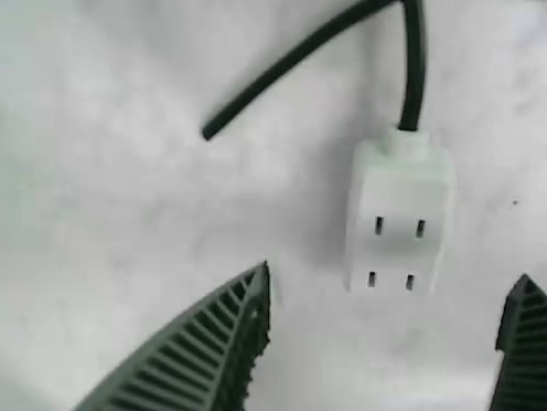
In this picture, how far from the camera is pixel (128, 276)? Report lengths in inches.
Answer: Roughly 7.7 in
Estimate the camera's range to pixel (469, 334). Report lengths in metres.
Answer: Roughly 0.190 m
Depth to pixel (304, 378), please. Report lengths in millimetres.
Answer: Roughly 212 mm
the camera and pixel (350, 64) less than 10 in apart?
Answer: Yes
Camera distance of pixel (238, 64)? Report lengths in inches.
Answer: Roughly 5.9 in
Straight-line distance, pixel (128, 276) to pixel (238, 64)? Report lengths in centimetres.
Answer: Roughly 9.5 cm
